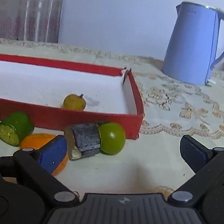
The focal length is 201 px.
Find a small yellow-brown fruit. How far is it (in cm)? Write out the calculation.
Location: (74, 101)
Opposite edges: (63, 101), (86, 102)
Span in the image = √((86 - 63)² + (102 - 101)²) = 23 px
Real span ≈ 3.2 cm
Distance from the camera = focal length · real span / span in the image = 201 · 3.2 / 23 = 28.0 cm
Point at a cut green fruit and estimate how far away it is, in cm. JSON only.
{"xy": [16, 129], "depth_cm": 18.2}
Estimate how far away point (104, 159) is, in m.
0.205
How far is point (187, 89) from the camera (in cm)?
49.4
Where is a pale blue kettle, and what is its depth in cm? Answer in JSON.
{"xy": [194, 45], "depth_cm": 52.6}
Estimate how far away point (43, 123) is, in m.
0.227
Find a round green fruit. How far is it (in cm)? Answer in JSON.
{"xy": [112, 138], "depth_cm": 20.4}
